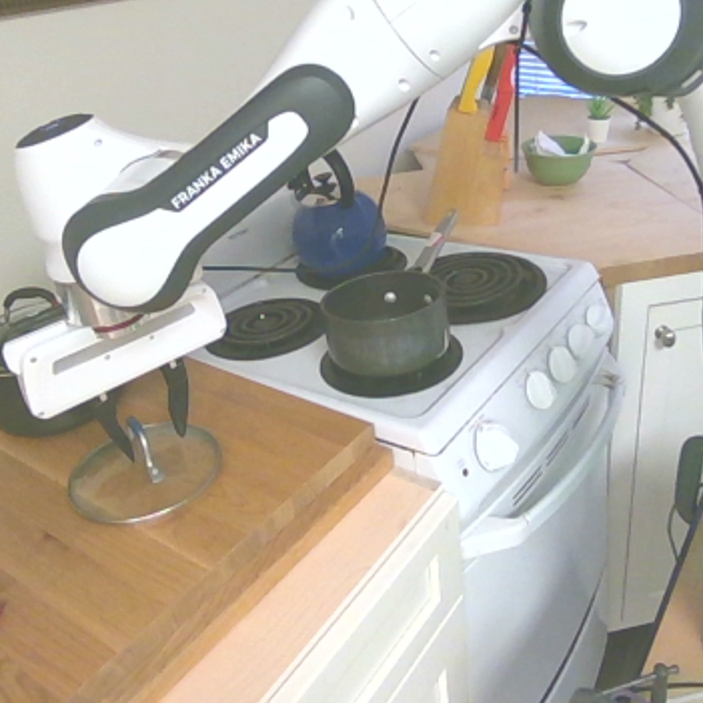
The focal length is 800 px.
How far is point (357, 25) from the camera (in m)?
0.560
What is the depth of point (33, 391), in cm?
72.1
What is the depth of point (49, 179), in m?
0.658
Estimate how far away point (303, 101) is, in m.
0.551
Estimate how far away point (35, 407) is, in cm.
72.7
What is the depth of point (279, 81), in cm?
55.5
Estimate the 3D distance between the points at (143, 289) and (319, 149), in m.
0.169
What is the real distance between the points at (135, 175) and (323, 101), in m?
0.182
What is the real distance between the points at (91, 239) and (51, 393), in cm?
22.1
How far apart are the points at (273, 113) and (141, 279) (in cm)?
15.9
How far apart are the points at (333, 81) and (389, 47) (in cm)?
4.7
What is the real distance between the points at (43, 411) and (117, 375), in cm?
7.1
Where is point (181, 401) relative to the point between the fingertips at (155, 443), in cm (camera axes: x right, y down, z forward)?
3.0, -4.6, -1.0
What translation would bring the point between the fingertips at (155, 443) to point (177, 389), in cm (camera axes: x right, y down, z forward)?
2.7, -5.9, -1.7
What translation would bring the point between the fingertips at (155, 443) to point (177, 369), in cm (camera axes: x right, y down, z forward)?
2.9, -8.1, -2.5
